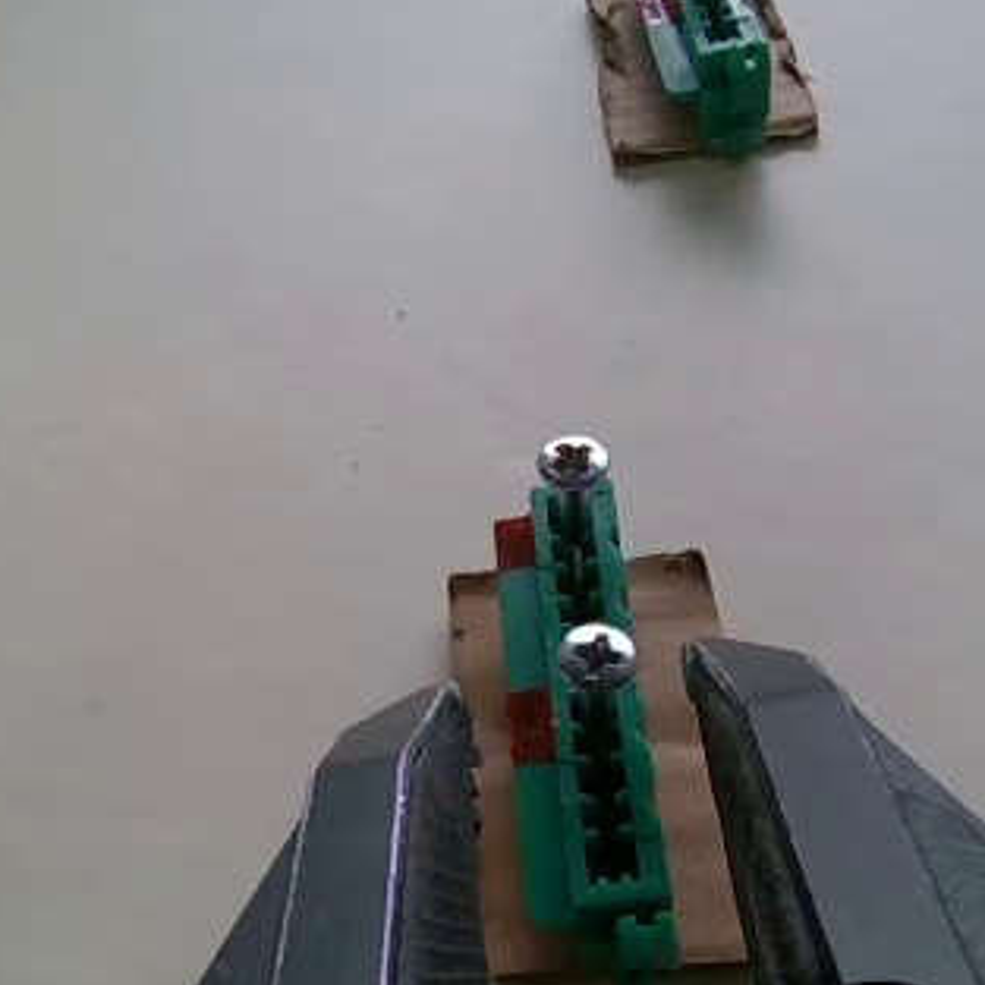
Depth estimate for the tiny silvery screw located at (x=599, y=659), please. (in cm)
10.5 cm
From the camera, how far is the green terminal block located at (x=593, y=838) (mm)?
101 mm
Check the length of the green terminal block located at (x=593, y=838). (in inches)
1.9 in
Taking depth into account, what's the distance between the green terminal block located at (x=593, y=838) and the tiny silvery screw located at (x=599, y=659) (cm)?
1.5 cm
